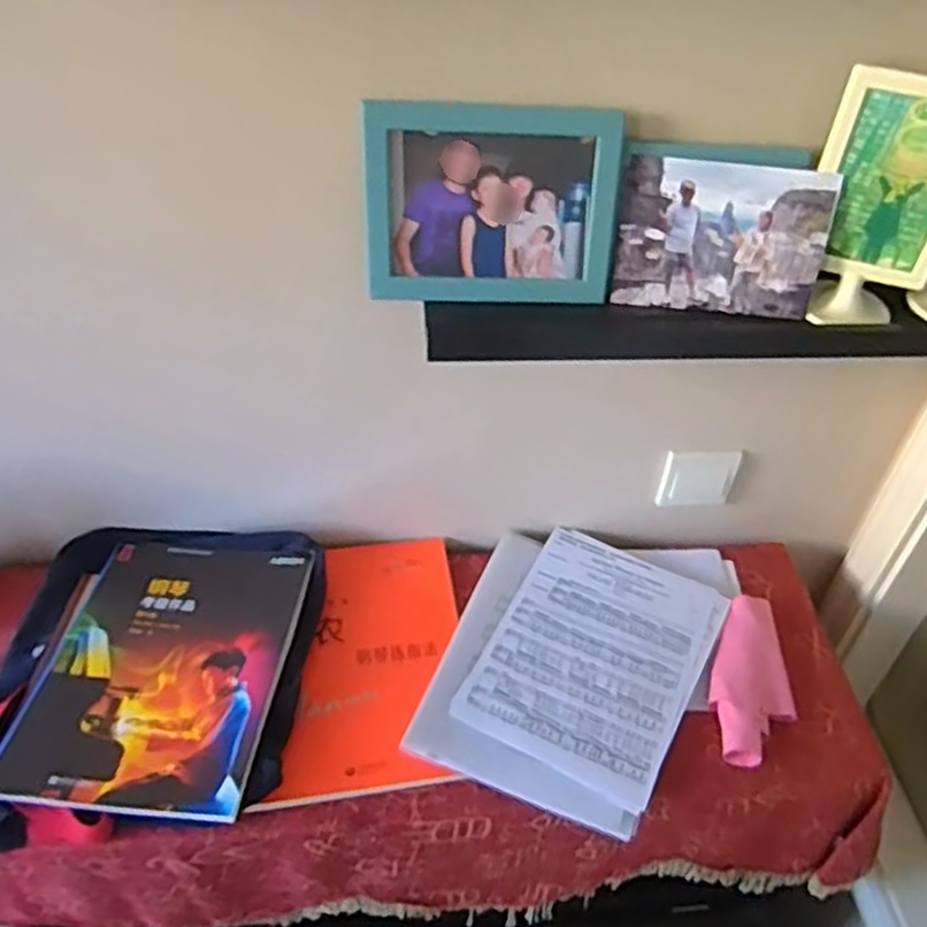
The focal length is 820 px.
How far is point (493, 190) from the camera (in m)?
0.698
